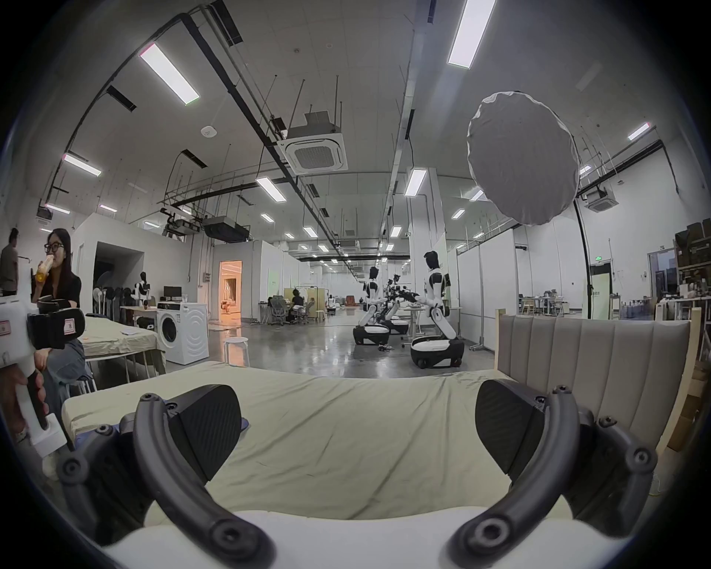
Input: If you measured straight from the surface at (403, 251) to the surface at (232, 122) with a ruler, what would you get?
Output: Approximately 7.99 m.
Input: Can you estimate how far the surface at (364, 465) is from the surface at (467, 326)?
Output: 4.05 m or so.
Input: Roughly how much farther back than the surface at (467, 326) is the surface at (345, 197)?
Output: Roughly 4.25 m farther from the camera.
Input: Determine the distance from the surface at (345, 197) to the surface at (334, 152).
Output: Around 5.17 m.
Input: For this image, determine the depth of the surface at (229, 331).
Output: The depth is 5.32 m.
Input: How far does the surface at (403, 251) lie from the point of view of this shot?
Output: 9.07 m or so.
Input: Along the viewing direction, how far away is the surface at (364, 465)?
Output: Looks like 0.43 m.
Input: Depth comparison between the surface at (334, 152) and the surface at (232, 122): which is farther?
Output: Looks like the surface at (232, 122).
